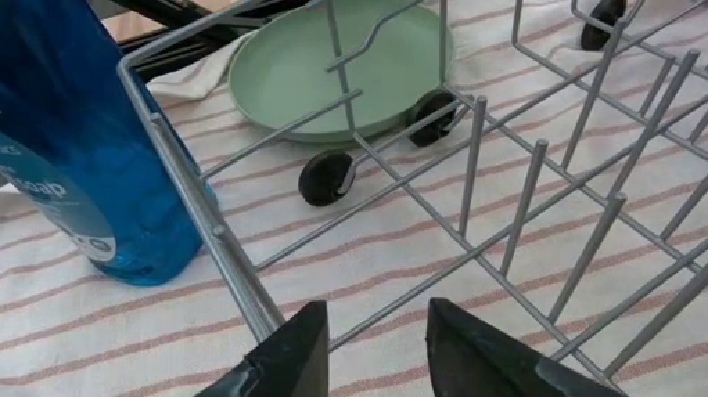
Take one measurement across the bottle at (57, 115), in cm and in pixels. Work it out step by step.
Actual size ≈ 9.4 cm
Edge pixels: (1, 174), (121, 51)
Apparent size = √((121 - 1)² + (174 - 51)²) = 172 px
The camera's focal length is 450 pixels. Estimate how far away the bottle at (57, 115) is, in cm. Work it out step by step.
Depth = focal length × actual size / apparent size = 450 × 9.4 / 172 = 24.6 cm
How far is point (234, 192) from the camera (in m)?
0.354
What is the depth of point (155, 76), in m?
0.457
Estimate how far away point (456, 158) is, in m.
0.337
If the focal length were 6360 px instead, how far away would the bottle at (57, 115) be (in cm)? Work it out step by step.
Depth = focal length × actual size / apparent size = 6360 × 9.4 / 172 = 347.6 cm
